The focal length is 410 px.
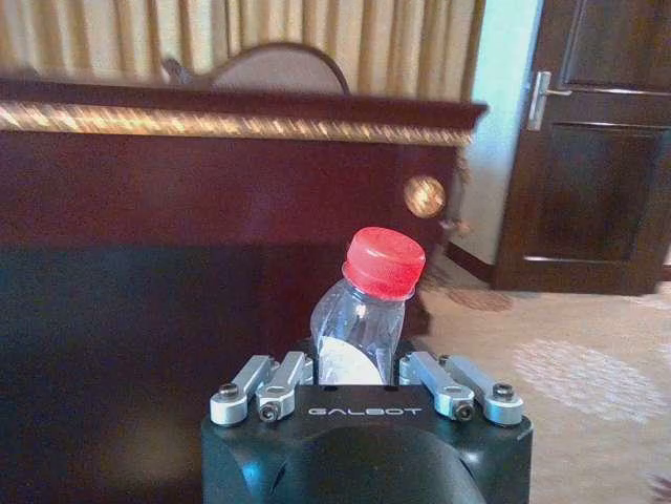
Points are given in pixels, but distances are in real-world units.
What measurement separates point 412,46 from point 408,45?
0.84 inches

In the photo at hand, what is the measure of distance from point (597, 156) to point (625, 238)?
1.392 feet

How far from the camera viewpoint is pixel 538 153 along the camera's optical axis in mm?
1732

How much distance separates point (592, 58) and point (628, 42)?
0.468 ft

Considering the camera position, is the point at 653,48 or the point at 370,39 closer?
the point at 653,48

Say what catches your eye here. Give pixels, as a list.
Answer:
- bottle (358,319)
- red cap (384,261)

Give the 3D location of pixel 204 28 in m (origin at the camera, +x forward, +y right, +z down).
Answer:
(1.761, -0.545, -0.976)

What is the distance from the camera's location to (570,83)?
1633 millimetres

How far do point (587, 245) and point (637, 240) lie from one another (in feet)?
0.737

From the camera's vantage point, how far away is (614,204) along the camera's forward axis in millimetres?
1813

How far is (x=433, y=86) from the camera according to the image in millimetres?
2086

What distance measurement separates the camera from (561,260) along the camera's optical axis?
188.7 cm

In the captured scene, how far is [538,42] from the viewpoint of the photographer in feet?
5.229

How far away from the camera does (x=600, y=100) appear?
5.456 feet

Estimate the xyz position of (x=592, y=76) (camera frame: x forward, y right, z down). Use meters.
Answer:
(1.634, 1.051, -0.717)

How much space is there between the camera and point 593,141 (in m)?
1.716
